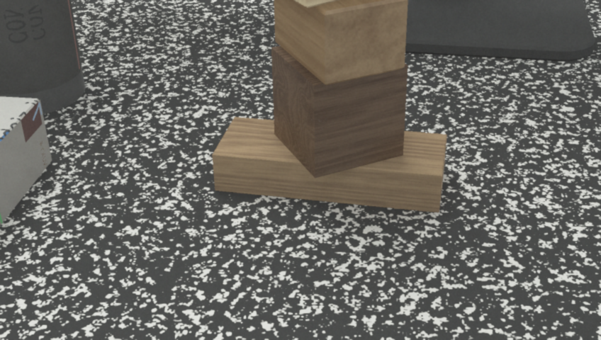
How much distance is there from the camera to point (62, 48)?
50.1 cm

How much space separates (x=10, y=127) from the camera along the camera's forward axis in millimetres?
412

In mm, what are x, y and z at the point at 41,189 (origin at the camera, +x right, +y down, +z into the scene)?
(-134, 10, 435)

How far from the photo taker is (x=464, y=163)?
45.0cm

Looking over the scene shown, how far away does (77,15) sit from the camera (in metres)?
0.652

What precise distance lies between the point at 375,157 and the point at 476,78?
0.163 meters

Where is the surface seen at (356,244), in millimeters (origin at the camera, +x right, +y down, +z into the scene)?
(26, 34, 390)

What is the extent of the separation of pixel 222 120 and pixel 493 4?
0.250 meters

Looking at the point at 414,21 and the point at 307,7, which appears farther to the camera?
the point at 414,21

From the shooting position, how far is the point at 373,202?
415mm

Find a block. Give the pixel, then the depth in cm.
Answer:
[337,116], 38.7 cm

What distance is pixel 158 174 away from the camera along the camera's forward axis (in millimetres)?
446

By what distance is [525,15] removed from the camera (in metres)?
0.608

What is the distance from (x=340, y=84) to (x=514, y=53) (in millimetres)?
227

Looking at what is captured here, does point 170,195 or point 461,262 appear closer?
point 461,262

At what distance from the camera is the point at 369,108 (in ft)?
1.287

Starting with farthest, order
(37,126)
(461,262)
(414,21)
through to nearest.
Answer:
(414,21)
(37,126)
(461,262)

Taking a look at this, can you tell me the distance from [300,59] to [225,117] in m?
0.121
